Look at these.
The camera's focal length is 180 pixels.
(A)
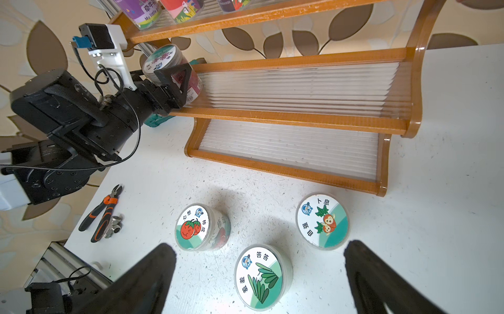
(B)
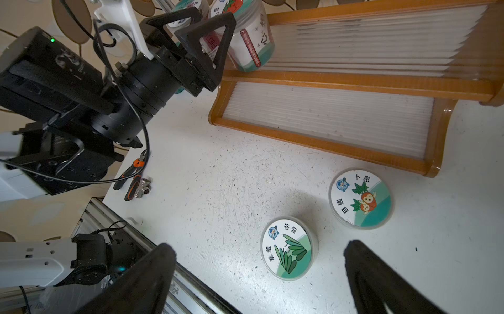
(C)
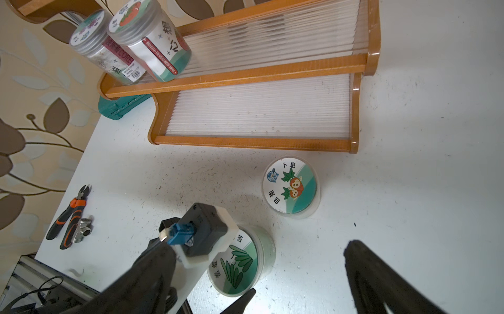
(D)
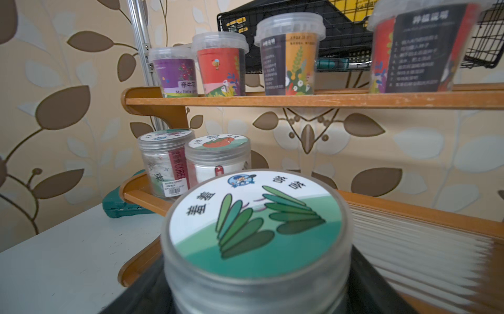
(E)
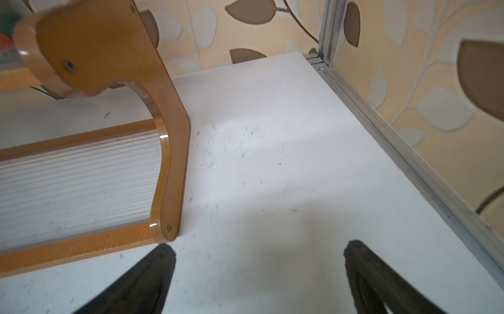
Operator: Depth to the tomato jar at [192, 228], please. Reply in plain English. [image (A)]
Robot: About 34.3 centimeters from the camera.
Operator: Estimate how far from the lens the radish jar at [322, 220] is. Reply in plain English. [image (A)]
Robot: 27.7 centimeters, roughly.
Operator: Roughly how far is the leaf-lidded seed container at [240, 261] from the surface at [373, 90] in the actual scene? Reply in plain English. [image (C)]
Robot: Estimated: 37.3 centimeters.
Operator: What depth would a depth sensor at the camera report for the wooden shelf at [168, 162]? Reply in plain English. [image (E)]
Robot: Looks like 19.9 centimeters.
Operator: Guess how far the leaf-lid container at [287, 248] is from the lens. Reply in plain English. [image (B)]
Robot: Depth: 26.5 centimeters.
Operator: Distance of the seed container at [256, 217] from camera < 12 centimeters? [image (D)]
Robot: yes
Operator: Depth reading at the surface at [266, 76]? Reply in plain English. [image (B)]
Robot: Depth: 29.7 centimeters.
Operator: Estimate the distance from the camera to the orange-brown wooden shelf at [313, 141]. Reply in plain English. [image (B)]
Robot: It's about 38.7 centimeters away.
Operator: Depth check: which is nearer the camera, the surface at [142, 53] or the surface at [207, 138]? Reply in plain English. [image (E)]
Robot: The surface at [142, 53] is nearer.
